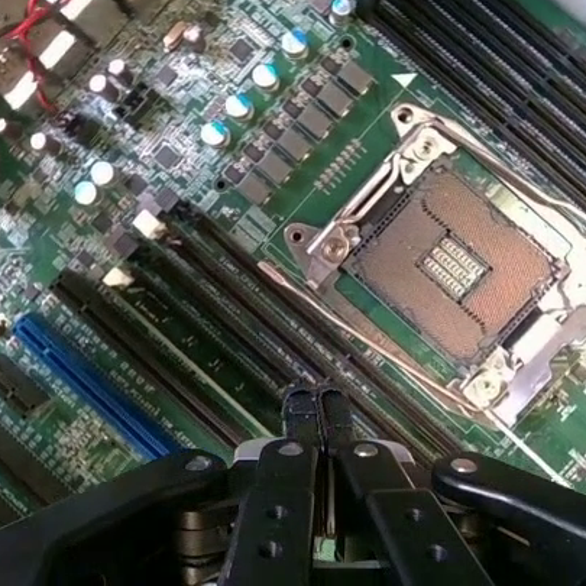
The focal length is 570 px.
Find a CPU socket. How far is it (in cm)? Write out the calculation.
Pixel: (453, 266)
Endpoints: (388, 211), (520, 322)
Apparent span = √((520 − 388)² + (322 − 211)²) = 172 px
Actual span ≈ 5.8 cm
Depth = focal length × actual span / apparent span = 570 × 5.8 / 172 = 19.2 cm
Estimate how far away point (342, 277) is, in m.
0.198
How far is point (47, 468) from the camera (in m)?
0.206
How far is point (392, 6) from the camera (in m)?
0.196
